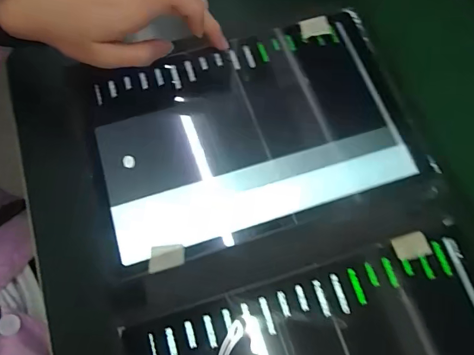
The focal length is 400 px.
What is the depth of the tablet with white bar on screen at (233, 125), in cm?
32.8
